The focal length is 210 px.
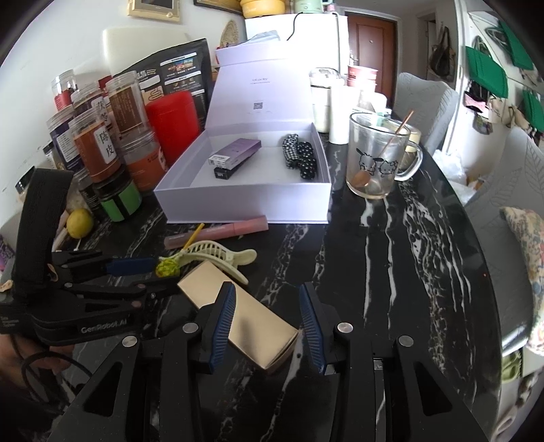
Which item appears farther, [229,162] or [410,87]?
[410,87]

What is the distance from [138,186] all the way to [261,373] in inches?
13.48

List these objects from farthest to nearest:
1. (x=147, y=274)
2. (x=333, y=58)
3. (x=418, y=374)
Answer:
(x=333, y=58) > (x=147, y=274) > (x=418, y=374)

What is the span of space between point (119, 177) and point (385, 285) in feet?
1.25

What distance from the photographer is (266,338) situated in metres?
0.12

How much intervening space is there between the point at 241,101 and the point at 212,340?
44.1 centimetres

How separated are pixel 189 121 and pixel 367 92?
41.3cm

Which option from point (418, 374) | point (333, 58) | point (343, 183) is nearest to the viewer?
point (418, 374)

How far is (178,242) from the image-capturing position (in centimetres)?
23.9

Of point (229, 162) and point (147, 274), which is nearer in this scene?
point (147, 274)

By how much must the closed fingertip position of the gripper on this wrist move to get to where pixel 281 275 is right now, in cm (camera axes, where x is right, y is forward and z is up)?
(1.3, 7.8, -0.8)

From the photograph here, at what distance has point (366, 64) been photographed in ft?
7.71

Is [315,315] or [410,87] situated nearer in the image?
[315,315]

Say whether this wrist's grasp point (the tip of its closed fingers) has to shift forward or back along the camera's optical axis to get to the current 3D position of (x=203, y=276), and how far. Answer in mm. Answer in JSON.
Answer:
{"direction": "forward", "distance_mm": 32}

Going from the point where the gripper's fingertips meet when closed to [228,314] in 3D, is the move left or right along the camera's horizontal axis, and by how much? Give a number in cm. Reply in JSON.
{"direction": "left", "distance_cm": 2.0}

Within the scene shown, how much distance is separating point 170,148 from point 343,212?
1.067 ft

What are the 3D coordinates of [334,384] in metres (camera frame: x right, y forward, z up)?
(0.054, 0.129, -0.123)

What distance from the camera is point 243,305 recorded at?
0.14 metres

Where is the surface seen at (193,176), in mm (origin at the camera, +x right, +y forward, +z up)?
(-130, 342, 98)

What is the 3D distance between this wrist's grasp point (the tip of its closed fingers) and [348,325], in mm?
61

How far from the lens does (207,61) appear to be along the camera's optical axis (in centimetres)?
34.3

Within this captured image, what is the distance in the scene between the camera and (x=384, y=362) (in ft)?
0.20

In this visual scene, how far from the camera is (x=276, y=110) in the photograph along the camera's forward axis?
0.36 meters

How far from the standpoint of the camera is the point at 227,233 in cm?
24.2

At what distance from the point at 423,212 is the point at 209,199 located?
301 millimetres

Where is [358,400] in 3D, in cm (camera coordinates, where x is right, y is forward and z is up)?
(2.6, 4.2, -4.9)

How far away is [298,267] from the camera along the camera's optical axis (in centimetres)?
21.3
